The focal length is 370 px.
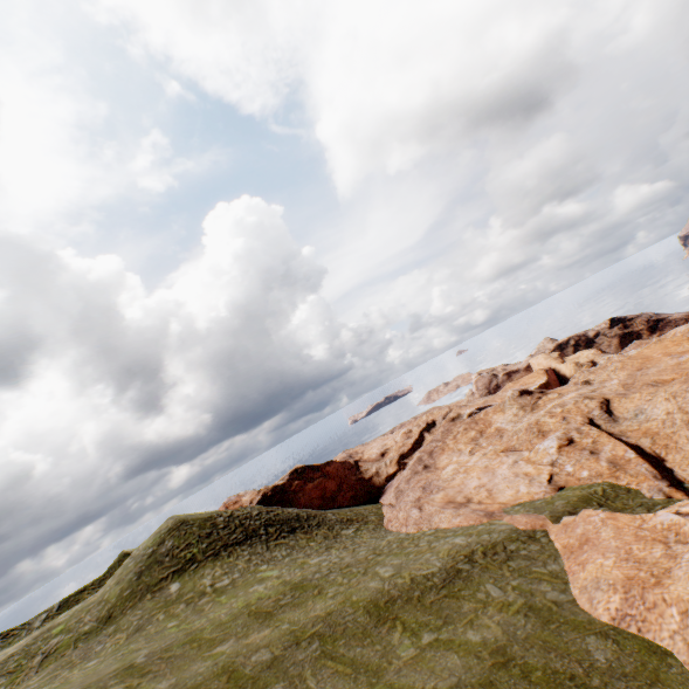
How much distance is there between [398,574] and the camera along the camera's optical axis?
68.6 ft

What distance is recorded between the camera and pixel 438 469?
45.9 meters

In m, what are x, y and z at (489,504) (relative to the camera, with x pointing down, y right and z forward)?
(13.00, 11.63, 30.89)

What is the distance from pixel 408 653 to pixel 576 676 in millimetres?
5619

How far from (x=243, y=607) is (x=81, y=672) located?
9.80 meters

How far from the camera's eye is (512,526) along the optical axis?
23.9 meters

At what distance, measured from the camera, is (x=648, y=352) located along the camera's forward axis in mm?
44345

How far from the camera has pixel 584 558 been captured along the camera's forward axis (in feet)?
56.8

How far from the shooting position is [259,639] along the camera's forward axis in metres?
17.7

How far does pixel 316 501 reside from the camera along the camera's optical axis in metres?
52.1

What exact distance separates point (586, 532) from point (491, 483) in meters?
14.6

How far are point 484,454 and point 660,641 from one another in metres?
28.3

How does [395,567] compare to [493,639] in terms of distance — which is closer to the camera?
[493,639]

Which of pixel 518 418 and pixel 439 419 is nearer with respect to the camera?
pixel 518 418

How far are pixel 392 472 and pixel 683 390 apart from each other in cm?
4112

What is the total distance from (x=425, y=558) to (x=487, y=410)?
41475 millimetres

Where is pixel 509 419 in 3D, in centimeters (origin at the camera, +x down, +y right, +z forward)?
(1042, 2250, 5230)

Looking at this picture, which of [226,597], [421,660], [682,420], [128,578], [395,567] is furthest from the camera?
[128,578]

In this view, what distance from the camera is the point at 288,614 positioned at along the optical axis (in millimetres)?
19637

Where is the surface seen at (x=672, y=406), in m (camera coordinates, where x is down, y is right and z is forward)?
(4.93, 25.53, 30.20)

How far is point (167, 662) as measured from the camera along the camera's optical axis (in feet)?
58.2

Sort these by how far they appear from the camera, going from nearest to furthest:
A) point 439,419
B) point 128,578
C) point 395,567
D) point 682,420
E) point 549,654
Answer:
point 549,654 < point 395,567 < point 682,420 < point 128,578 < point 439,419

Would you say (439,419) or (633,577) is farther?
(439,419)
